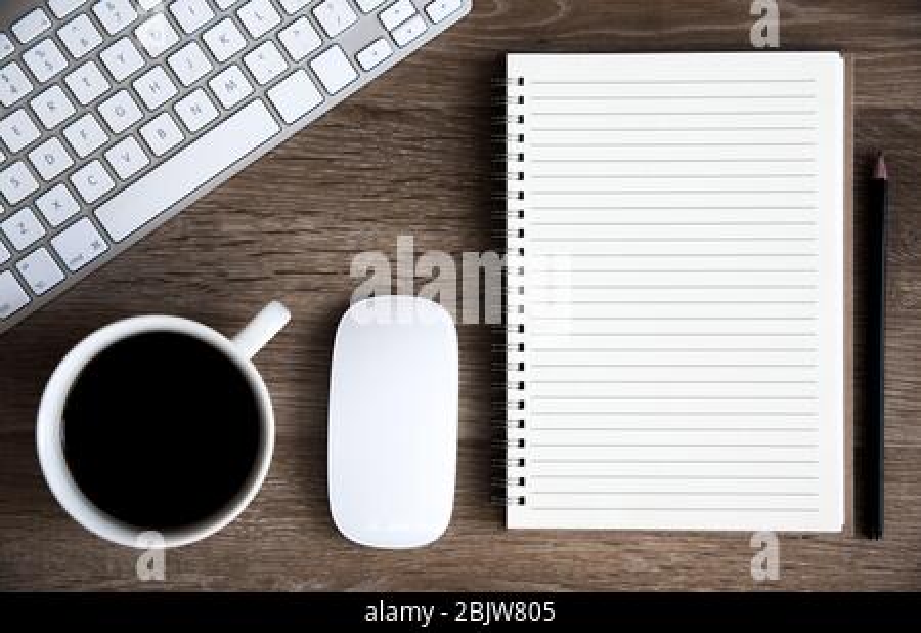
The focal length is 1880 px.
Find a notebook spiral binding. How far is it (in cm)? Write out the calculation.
Location: (512, 296)
Edge pixels: (508, 78), (512, 504)
Size in pixels = sqrt((512 - 508)^2 + (504 - 78)^2) = 426 px
True size ≈ 19.2 cm
Depth = focal length * true size / size in pixels = 1880 * 19.2 / 426 = 84.7 cm
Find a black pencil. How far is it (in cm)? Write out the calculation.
Location: (874, 351)
Edge pixels: (874, 535), (879, 158)
Size in pixels = sqrt((879 - 874)^2 + (535 - 158)^2) = 377 px
True size ≈ 17.0 cm
Depth = focal length * true size / size in pixels = 1880 * 17.0 / 377 = 84.8 cm
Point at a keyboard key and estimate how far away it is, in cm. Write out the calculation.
Location: (187, 171)
Edge pixels: (105, 228), (271, 115)
Size in pixels = sqrt((271 - 105)^2 + (228 - 115)^2) = 201 px
True size ≈ 9.0 cm
Depth = focal length * true size / size in pixels = 1880 * 9.0 / 201 = 84.2 cm
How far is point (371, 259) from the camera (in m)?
0.860
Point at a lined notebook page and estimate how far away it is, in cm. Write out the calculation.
Location: (676, 291)
Edge pixels: (676, 525), (680, 58)
Size in pixels = sqrt((680 - 676)^2 + (525 - 58)^2) = 467 px
True size ≈ 21.1 cm
Depth = focal length * true size / size in pixels = 1880 * 21.1 / 467 = 84.9 cm
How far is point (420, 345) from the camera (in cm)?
85.1
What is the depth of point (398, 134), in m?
0.863
